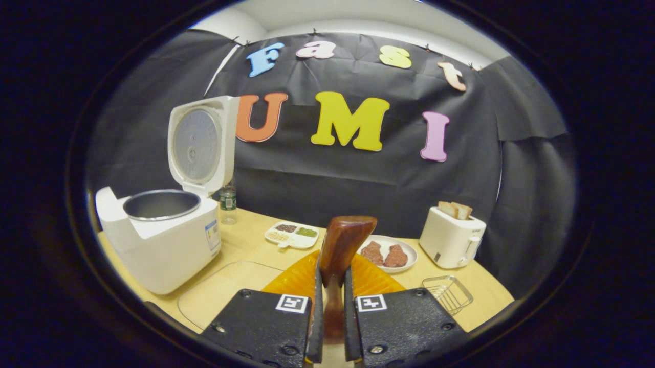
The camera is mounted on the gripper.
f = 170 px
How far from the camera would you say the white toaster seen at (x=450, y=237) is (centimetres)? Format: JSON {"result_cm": 33.1}
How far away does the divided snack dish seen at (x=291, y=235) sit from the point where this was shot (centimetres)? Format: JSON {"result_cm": 49.3}
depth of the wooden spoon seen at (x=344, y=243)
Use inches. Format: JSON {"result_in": 3.7}
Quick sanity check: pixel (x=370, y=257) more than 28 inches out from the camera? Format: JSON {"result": false}
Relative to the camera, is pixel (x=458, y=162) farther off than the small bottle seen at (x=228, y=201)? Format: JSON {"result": true}
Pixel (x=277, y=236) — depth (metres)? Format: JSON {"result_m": 0.471}
